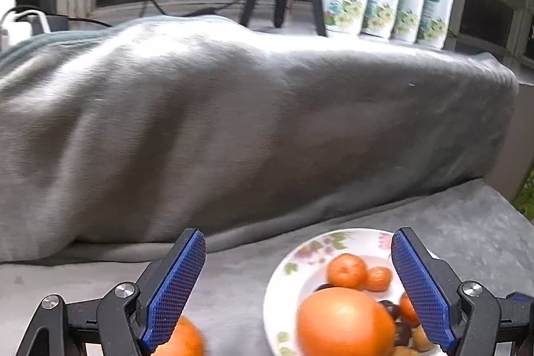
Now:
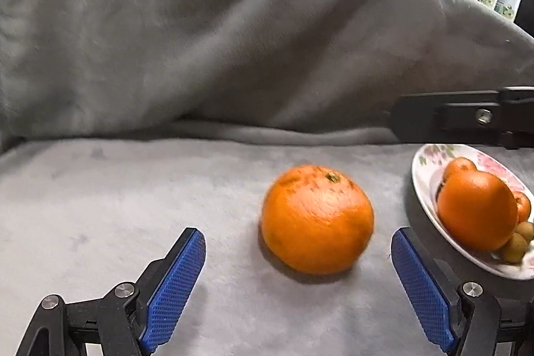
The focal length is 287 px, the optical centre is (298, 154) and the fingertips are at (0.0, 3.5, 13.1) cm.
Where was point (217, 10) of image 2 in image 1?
[50, 166]
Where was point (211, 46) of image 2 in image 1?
[57, 198]
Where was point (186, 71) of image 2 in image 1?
[48, 221]
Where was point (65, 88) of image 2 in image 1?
out of view
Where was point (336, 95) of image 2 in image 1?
[190, 210]
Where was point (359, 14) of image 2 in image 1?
[184, 127]
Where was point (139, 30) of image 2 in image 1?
[9, 187]
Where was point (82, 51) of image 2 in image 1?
out of view
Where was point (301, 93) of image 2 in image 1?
[159, 212]
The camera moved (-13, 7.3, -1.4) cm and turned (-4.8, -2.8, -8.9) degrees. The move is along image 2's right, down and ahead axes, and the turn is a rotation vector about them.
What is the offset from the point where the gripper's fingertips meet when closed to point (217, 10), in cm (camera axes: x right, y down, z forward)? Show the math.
In image 1: (50, 166)
Lens distortion: too large to triangulate
Depth ≈ 19.0 cm
Right of the camera ≈ -6.1 cm
Down from the camera ≈ -10.8 cm
From the fingertips = (right, down, depth) - fingertips = (-6.1, -10.8, 19.0) - (0.0, 3.5, 13.1) = (-6.1, -14.3, 5.9) cm
Between the fingers? no
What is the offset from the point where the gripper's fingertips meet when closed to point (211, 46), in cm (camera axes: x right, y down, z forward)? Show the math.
In image 1: (57, 198)
Lens distortion: too large to triangulate
Depth ≈ 20.1 cm
Right of the camera ≈ -6.6 cm
Down from the camera ≈ -8.2 cm
From the fingertips = (right, down, depth) - fingertips = (-6.6, -8.2, 20.1) - (0.0, 3.5, 13.1) = (-6.6, -11.7, 7.0) cm
Between the fingers? no
